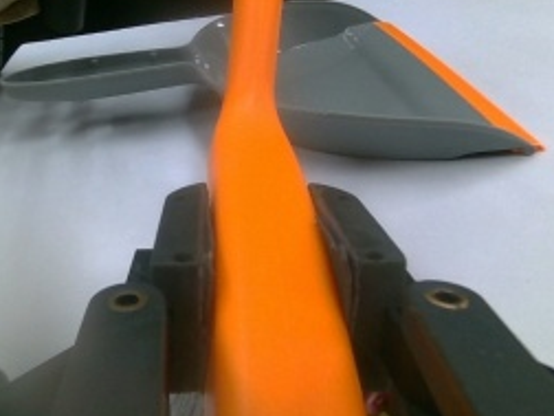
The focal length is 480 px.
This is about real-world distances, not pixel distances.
| pixel (111, 124) → pixel (36, 212) length | 83 millimeters |
| less depth (pixel (231, 249) vs pixel (40, 230)) | pixel (231, 249) |
| farther from lens, pixel (231, 364) or pixel (36, 212) | pixel (36, 212) |
| true distance pixel (40, 230) to pixel (231, 249) | 149 millimeters |
| pixel (172, 258) z distance from camera | 77 millimeters |
| pixel (111, 124) depth (from camera) | 275 millimeters |
| pixel (491, 137) depth estimate | 217 millimeters |
